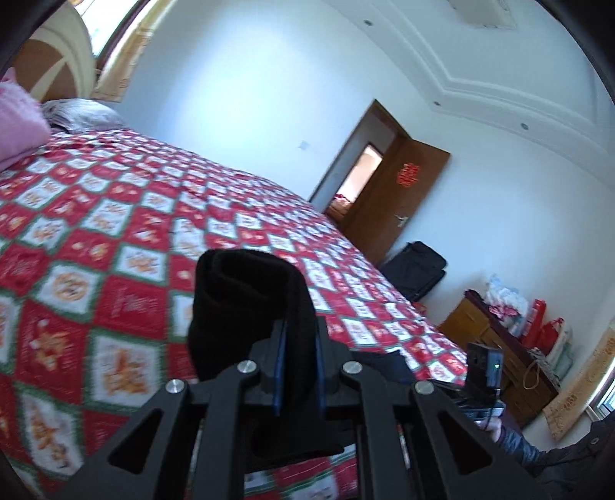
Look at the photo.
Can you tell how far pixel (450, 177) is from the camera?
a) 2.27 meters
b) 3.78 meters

a) 2.27 meters

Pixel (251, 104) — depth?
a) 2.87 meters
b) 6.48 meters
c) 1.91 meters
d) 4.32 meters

c) 1.91 meters

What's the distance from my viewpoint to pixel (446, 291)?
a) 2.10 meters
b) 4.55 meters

a) 2.10 meters

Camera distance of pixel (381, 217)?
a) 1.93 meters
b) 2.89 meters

b) 2.89 meters

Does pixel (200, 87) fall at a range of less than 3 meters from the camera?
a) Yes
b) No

a) Yes

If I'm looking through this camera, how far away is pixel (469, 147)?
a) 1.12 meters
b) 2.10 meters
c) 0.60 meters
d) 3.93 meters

b) 2.10 meters

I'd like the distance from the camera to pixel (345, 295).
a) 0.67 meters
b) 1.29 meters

a) 0.67 meters

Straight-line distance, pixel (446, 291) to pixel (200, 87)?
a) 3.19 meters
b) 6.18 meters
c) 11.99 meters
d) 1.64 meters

a) 3.19 meters

